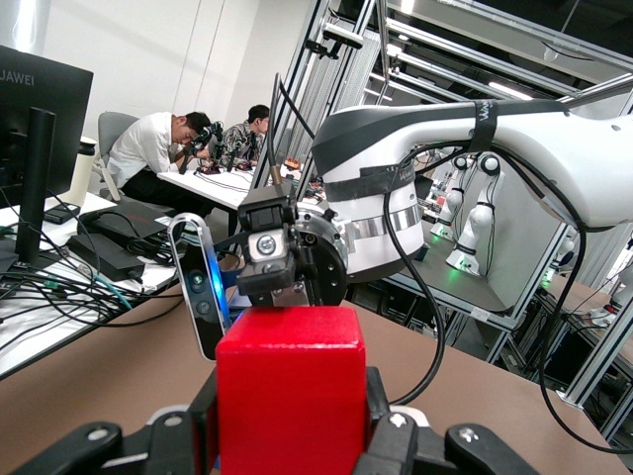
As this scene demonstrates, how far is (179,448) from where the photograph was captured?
9.9 centimetres

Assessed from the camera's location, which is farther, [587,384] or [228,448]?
[587,384]

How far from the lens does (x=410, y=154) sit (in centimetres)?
35.7

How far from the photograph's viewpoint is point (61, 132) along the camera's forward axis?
915 mm

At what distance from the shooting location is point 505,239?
2.37 meters

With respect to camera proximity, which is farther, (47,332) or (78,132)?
(78,132)

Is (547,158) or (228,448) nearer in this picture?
(228,448)

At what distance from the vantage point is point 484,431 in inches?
4.15

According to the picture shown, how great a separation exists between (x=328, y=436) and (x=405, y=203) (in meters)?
0.28

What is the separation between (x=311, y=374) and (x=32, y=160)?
2.858ft

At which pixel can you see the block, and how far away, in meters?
(290,397), 0.118 meters

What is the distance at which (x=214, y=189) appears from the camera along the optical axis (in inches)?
85.12

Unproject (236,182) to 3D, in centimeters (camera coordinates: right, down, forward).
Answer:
(-52.9, -37.9, 245.5)

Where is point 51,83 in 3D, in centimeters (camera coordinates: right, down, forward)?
(-58.5, -34.6, 83.0)

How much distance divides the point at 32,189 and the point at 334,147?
28.26 inches

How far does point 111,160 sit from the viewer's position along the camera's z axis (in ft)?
8.00

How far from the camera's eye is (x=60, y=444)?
10.2 centimetres

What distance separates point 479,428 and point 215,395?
0.09m
